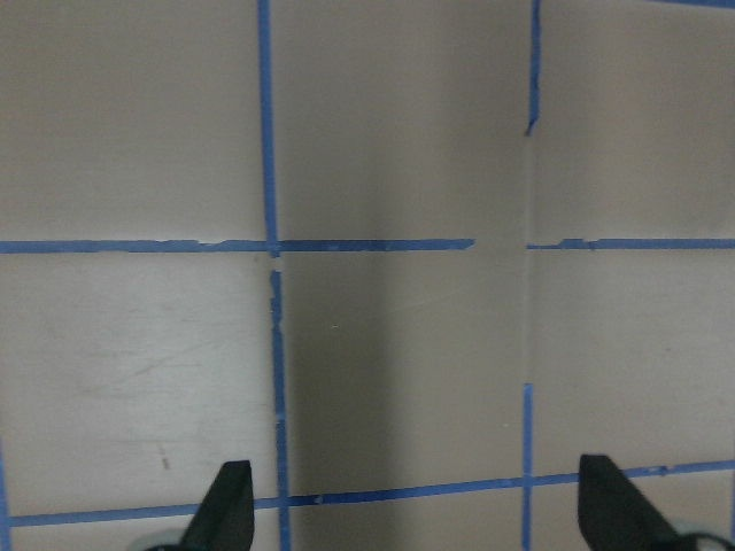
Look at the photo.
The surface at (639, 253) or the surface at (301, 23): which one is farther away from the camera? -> the surface at (639, 253)
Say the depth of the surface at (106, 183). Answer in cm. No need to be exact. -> 44 centimeters
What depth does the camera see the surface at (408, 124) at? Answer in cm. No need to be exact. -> 48 centimeters
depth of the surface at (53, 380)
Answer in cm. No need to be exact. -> 45 centimeters
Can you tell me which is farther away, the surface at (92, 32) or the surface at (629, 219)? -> the surface at (629, 219)
